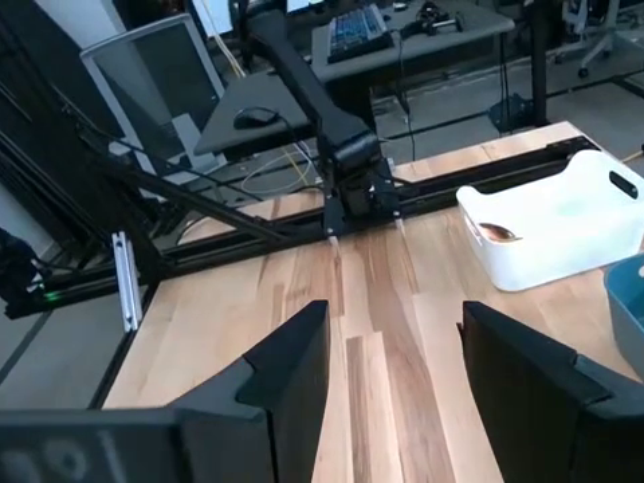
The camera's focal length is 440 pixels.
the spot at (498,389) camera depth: 8.1 cm
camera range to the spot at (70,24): 295.0 cm
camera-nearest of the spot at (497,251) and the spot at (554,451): the spot at (554,451)
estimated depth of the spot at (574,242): 45.5 cm
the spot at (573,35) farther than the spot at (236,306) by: 226.0 cm
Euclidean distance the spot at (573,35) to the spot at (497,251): 325.0 cm
